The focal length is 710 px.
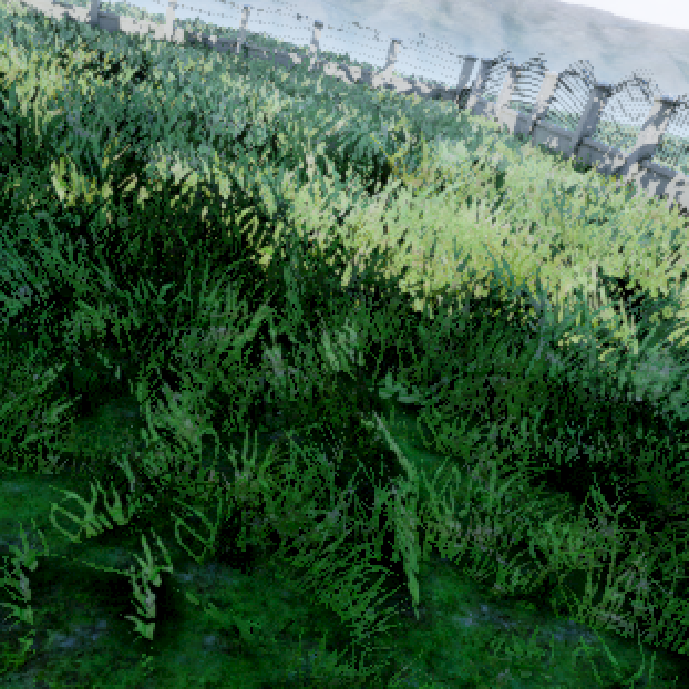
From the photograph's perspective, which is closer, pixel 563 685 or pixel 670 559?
pixel 563 685

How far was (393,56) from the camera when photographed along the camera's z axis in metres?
30.7

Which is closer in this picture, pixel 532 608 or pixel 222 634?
pixel 222 634

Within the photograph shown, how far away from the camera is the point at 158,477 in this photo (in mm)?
3206

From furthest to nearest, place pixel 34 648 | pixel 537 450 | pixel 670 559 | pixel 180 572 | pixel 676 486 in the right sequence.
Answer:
1. pixel 676 486
2. pixel 537 450
3. pixel 670 559
4. pixel 180 572
5. pixel 34 648

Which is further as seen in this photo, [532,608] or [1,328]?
[1,328]

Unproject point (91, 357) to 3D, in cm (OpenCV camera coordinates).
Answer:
(-167, 9, 445)

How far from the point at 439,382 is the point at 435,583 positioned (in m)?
1.95

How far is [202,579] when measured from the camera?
117 inches

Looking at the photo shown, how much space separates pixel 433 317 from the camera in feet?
21.2

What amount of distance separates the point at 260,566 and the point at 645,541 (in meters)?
2.22

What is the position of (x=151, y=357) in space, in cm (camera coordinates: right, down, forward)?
(-130, 9, 458)

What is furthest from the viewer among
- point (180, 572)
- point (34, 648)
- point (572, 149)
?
point (572, 149)

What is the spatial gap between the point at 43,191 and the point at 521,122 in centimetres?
2032

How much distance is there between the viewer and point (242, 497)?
347 cm

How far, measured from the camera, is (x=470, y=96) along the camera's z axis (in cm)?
2984

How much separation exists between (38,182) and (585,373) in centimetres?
596

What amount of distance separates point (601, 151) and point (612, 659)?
1845 centimetres

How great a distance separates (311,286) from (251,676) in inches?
156

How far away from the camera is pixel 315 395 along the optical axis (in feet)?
15.8

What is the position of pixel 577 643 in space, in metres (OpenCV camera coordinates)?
(1.02, 1.36, 3.32)

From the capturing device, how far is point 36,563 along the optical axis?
2.73m

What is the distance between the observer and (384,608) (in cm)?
314
